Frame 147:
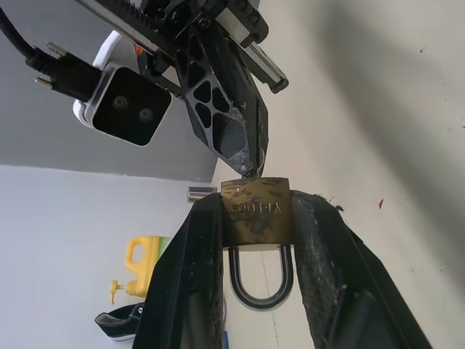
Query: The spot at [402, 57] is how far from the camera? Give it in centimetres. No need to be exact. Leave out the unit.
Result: 16
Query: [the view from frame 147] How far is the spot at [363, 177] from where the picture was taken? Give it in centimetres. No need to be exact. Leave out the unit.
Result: 18
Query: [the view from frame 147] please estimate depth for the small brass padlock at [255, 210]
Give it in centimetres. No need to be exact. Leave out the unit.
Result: 9
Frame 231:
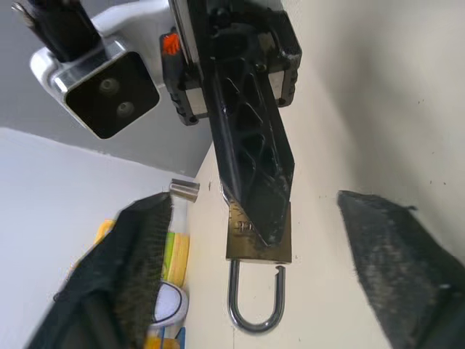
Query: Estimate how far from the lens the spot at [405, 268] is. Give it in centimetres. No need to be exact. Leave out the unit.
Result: 7
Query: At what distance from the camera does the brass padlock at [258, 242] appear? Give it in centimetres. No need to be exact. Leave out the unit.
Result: 10
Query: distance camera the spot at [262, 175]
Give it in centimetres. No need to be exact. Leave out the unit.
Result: 10
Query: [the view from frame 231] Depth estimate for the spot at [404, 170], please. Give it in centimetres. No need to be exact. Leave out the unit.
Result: 16
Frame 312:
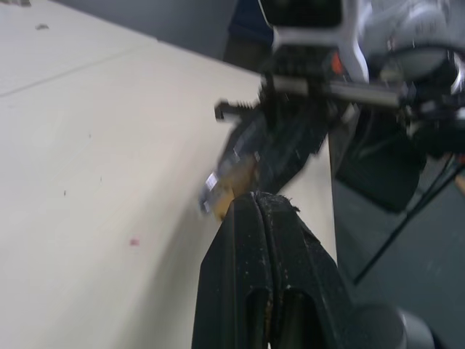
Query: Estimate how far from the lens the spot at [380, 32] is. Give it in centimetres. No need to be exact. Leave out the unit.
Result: 21
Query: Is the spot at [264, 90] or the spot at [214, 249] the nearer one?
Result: spot at [214, 249]
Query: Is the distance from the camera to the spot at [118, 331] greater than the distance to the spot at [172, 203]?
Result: No.
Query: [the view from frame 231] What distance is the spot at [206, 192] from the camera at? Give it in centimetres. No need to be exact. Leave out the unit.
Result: 67
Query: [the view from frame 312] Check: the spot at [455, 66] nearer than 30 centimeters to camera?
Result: Yes.
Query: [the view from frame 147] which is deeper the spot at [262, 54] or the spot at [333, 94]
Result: spot at [333, 94]
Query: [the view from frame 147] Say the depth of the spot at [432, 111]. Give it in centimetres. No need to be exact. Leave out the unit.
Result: 13
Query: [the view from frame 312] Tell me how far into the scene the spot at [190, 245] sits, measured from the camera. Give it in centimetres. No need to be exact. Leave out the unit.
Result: 20
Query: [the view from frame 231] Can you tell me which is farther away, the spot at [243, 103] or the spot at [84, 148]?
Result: spot at [84, 148]
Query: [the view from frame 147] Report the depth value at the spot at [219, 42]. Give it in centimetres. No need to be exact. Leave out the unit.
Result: 12
